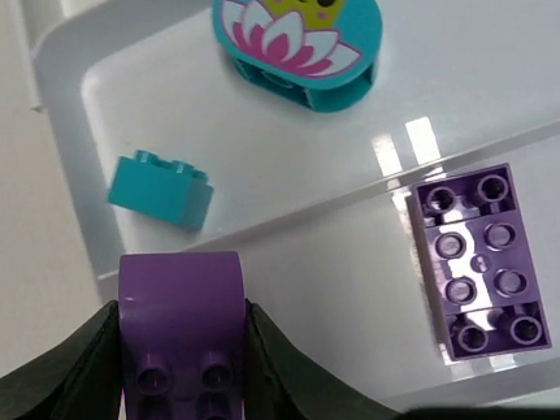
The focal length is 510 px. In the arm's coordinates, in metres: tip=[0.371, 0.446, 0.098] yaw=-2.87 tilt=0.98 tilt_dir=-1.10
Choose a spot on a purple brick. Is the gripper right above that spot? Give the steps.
Purple brick: at (182, 299)
Where the gripper would land: (185, 315)
Gap right in the picture ≈ 0.006 m
Gap up in the picture ≈ 0.004 m
Picture right, in the arm's axes = (cos(yaw), sin(yaw)) = (cos(-2.87), sin(-2.87)) = (-0.963, -0.268)
Picture up, in the arm's axes = (-sin(yaw), cos(yaw)) = (0.268, -0.963)
Move = gap right × picture right + gap up × picture up = 0.006 × (-0.963, -0.268) + 0.004 × (0.268, -0.963) = (-0.005, -0.005) m
Target = tip + move = (0.371, 0.446) + (-0.005, -0.005) = (0.366, 0.441) m
Length of the move = √((-0.005)² + (-0.005)²) = 0.007 m
Lined up (within 0.02 m)? 0.007 < 0.02, so yes
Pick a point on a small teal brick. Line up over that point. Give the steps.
Small teal brick: at (168, 191)
Where the gripper would land: (185, 315)
Gap right in the picture ≈ -0.020 m
Gap up in the picture ≈ 0.044 m
Picture right, in the arm's axes = (cos(yaw), sin(yaw)) = (cos(-2.87), sin(-2.87)) = (-0.963, -0.268)
Picture up, in the arm's axes = (-sin(yaw), cos(yaw)) = (0.268, -0.963)
Move = gap right × picture right + gap up × picture up = -0.020 × (-0.963, -0.268) + 0.044 × (0.268, -0.963) = (0.031, -0.037) m
Target = tip + move = (0.371, 0.446) + (0.031, -0.037) = (0.402, 0.409) m
Length of the move = √(0.031² + (-0.037)²) = 0.048 m
Lined up before the move (within 0.02 m)? 0.048 ≥ 0.02, so no
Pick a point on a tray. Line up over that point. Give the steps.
Tray: at (502, 61)
Where the gripper would land: (185, 315)
Gap right in the picture ≈ 0.102 m
Gap up in the picture ≈ 0.093 m
Picture right, in the arm's axes = (cos(yaw), sin(yaw)) = (cos(-2.87), sin(-2.87)) = (-0.963, -0.268)
Picture up, in the arm's axes = (-sin(yaw), cos(yaw)) = (0.268, -0.963)
Move = gap right × picture right + gap up × picture up = 0.102 × (-0.963, -0.268) + 0.093 × (0.268, -0.963) = (-0.073, -0.117) m
Target = tip + move = (0.371, 0.446) + (-0.073, -0.117) = (0.298, 0.329) m
Length of the move = √((-0.073)² + (-0.117)²) = 0.138 m
Lined up before the move (within 0.02 m)? 0.138 ≥ 0.02, so no
